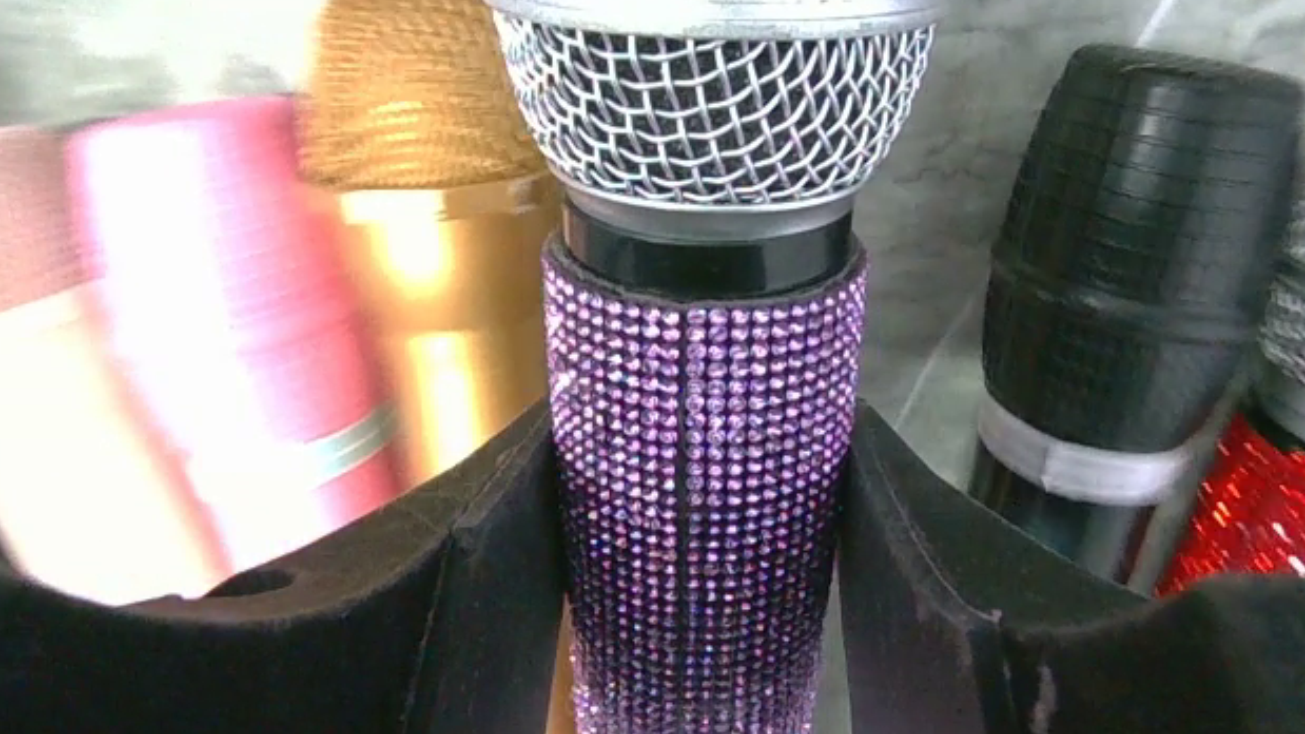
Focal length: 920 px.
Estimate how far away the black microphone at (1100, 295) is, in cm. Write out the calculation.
Real size ≈ 4.3 cm
Endpoints: (994, 261), (1249, 343)
Size in pixels = √((1249 − 994)² + (343 − 261)²) = 268 px
Depth = focal length × real size ÷ size in pixels = 920 × 4.3 ÷ 268 = 14.8 cm
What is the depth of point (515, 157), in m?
0.143
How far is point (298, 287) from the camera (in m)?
0.159
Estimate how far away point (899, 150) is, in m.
0.177
